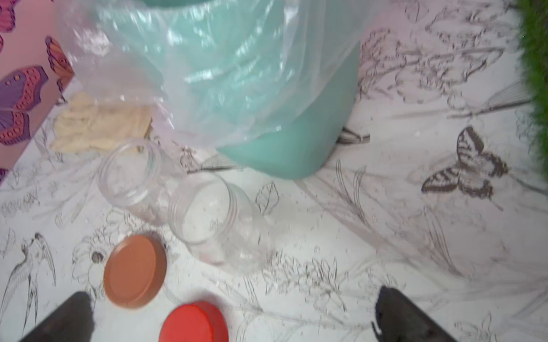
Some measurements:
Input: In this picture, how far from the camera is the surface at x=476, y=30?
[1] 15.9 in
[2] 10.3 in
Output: 1
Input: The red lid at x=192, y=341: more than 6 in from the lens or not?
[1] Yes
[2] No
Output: 1
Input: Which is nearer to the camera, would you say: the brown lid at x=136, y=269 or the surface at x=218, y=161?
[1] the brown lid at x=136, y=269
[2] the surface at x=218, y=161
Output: 1
